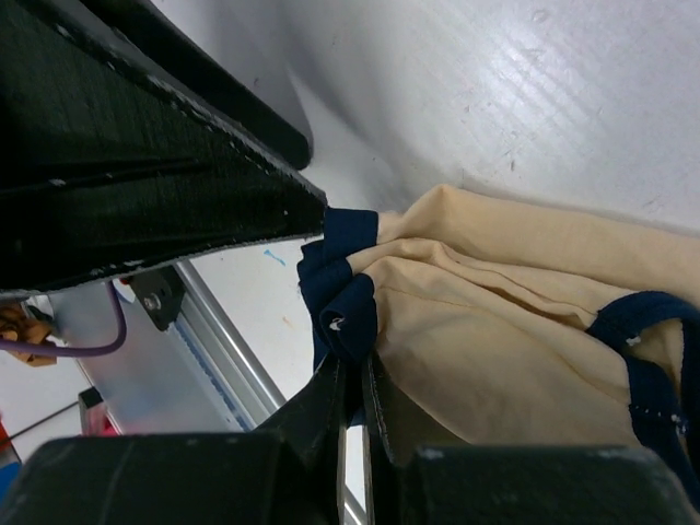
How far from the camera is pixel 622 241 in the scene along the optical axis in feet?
0.32

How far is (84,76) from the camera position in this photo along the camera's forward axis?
84 millimetres

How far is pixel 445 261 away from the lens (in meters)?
0.12

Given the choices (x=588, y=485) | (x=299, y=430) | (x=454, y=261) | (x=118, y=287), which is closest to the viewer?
(x=588, y=485)

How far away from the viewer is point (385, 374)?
11.1 centimetres

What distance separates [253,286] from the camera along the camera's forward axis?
235 millimetres

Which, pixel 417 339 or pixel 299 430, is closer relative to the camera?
pixel 299 430

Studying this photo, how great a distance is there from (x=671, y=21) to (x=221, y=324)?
0.839ft

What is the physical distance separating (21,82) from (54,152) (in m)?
0.01

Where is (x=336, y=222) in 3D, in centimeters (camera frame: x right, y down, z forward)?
(-0.7, -1.4, 12.5)

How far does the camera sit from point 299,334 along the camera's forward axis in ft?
0.73

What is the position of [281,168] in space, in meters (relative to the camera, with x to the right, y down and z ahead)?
(-0.019, -0.025, 0.107)

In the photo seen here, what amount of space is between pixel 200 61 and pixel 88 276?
80mm

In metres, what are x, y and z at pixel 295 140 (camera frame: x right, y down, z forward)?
(-0.023, -0.048, 0.160)

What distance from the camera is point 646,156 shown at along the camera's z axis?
0.09m

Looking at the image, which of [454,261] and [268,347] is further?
[268,347]

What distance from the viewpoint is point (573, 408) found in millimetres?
110

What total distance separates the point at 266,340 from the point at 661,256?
0.657ft

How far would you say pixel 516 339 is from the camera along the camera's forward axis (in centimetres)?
11.5

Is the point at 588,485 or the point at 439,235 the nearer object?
the point at 588,485

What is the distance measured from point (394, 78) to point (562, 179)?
0.190 feet

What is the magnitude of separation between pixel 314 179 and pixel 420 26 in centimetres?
7.1

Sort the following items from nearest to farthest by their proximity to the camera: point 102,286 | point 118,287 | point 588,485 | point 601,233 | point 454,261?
point 588,485
point 601,233
point 454,261
point 118,287
point 102,286
